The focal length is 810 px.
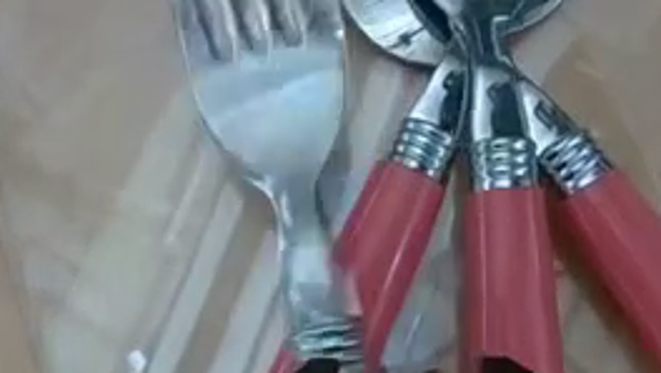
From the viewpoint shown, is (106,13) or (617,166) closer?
(617,166)

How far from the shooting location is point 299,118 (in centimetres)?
14.7

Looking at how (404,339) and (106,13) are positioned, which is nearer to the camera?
(404,339)

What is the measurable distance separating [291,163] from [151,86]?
35 mm

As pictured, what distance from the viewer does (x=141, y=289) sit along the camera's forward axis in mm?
148

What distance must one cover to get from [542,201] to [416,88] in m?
0.03

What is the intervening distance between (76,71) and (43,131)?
0.53 inches

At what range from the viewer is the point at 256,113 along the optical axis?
14.8 centimetres

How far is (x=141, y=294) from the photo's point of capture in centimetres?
14.7

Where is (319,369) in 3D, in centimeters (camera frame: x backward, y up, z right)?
(-9.9, -2.3, -0.1)

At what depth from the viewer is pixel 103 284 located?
5.83 inches

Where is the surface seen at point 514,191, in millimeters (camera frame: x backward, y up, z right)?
(-133, -1, 30)

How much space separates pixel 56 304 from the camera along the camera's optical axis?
147mm

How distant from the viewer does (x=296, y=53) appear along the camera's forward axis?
15.1cm

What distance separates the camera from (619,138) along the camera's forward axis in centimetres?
15.3

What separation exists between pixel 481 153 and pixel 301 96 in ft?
0.11

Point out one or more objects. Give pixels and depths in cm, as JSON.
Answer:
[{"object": "red-handled forks", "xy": [486, 189], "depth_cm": 13.4}]
